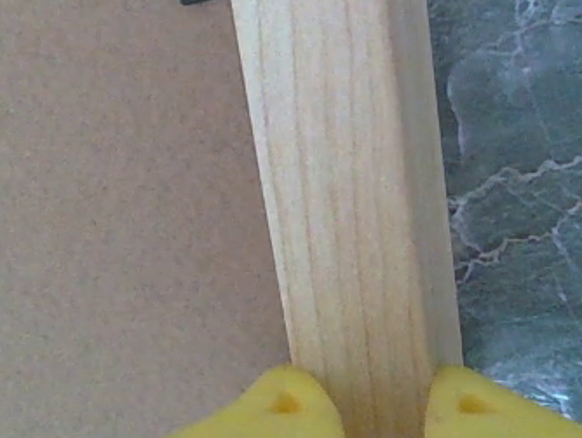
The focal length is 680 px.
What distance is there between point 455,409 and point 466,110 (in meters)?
0.042

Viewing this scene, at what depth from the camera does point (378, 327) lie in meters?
0.086

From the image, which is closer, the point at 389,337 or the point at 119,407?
the point at 389,337

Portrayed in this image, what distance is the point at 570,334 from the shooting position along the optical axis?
10.3cm

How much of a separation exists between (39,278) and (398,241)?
0.268 ft

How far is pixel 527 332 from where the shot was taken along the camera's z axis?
0.347 feet

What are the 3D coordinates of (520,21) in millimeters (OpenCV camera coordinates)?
(32, -27, 90)

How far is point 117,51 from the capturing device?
0.115 metres

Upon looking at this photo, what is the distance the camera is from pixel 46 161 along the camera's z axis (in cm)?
12.7

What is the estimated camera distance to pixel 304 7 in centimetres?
7.6

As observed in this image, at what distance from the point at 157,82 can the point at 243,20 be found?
1.51 inches

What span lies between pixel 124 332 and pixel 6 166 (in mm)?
37

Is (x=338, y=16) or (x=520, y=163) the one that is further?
(x=520, y=163)

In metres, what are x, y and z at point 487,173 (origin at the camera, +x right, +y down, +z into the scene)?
(0.029, -0.007, 0.099)

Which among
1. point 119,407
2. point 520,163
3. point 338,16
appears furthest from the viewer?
point 119,407

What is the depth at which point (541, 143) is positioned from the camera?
0.095m

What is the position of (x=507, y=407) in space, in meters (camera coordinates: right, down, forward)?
(0.025, 0.022, 0.079)

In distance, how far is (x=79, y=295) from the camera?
13.5 centimetres

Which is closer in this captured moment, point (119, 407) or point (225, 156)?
point (225, 156)

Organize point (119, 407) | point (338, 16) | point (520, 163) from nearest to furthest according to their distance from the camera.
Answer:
point (338, 16), point (520, 163), point (119, 407)

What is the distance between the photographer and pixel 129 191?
12.4 centimetres

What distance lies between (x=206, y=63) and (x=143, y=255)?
3.8 centimetres

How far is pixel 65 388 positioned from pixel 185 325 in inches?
1.27
